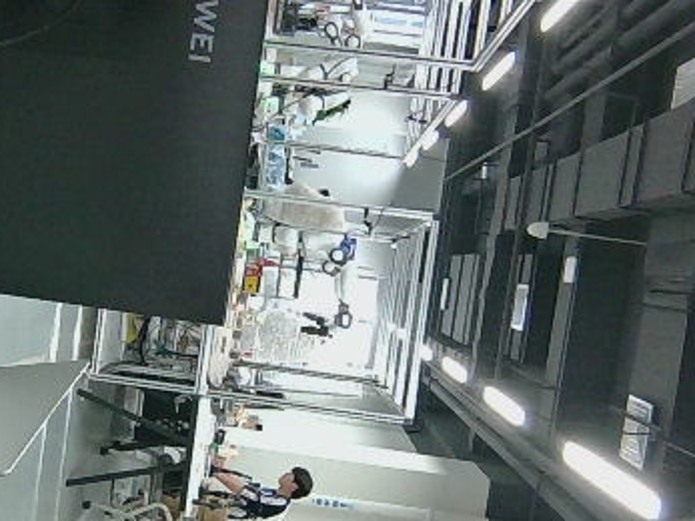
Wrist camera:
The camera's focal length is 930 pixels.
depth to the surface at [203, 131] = 79 cm
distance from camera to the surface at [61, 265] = 80 cm
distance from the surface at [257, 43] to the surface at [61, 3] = 17 cm
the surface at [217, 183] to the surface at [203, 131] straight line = 4 cm
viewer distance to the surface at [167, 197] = 79 cm
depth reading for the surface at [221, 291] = 81 cm
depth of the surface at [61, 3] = 77 cm
